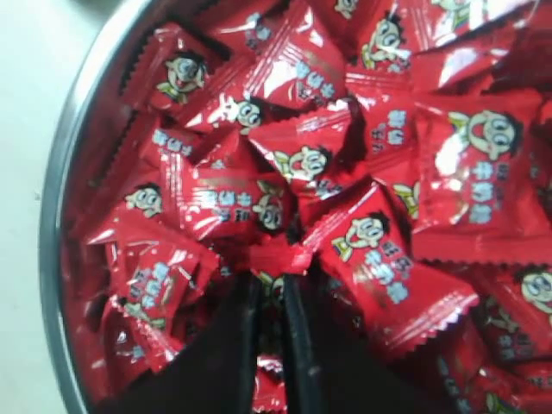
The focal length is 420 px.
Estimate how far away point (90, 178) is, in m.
0.14
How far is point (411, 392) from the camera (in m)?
0.07
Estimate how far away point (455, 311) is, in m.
0.10
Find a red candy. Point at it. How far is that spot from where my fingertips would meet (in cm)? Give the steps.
Where the fingertips would meet: at (272, 301), depth ≈ 12.0 cm
Red candy: at (357, 239), depth ≈ 11.5 cm
Forward = object depth - fingertip depth = 11.5 - 12.0 = -0.5 cm
Right of the fingertips ≈ 2.3 cm
Down from the fingertips ≈ -1.8 cm
Distance = √(forward² + right² + down²) = √((-0.5)² + 2.3² + (-1.8)²) = 3.0 cm
